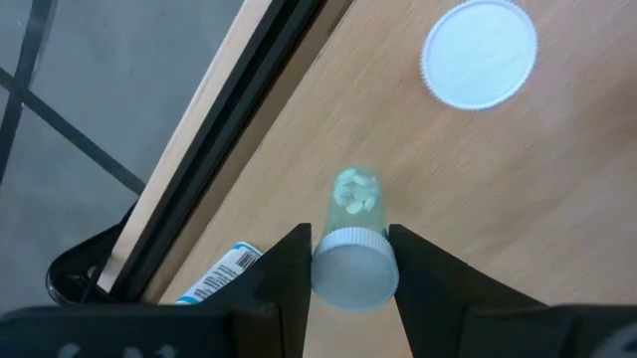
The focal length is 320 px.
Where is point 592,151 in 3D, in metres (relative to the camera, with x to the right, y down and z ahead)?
(0.112, -0.012, 0.131)

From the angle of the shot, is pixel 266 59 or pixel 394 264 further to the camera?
pixel 266 59

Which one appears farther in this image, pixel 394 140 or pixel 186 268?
pixel 186 268

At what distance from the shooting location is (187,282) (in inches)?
7.92

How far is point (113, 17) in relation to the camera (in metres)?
1.017

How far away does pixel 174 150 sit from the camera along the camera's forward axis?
0.218 metres

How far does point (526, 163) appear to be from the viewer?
0.138m

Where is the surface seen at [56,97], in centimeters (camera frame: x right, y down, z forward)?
(-97.0, -30.5, 116.4)

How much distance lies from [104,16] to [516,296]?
1.333 m

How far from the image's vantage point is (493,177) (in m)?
0.143

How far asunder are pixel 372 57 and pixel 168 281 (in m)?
0.214

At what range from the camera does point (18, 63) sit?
1.157m

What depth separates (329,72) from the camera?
0.145m

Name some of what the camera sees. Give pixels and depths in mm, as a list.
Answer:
- pale blue bottle (354,261): 90 mm

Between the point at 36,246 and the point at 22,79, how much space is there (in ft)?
2.448

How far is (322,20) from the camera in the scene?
159 millimetres

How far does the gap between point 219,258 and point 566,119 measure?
0.185 meters

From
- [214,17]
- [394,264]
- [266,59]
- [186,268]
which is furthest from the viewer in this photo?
[214,17]
